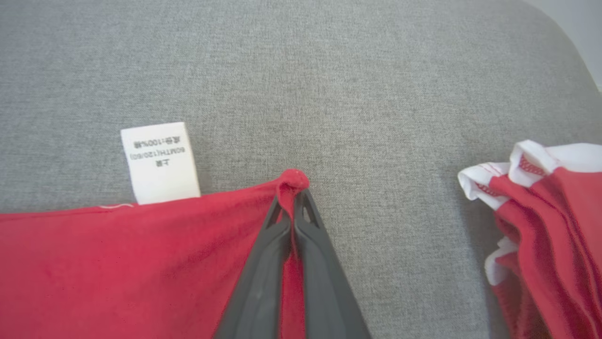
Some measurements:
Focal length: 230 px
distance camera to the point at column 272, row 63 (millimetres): 140
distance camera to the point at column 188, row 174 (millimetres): 109
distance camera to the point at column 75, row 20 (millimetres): 144
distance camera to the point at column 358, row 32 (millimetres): 156
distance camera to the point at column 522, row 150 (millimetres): 101
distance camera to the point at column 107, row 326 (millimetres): 95
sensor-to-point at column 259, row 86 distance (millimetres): 134
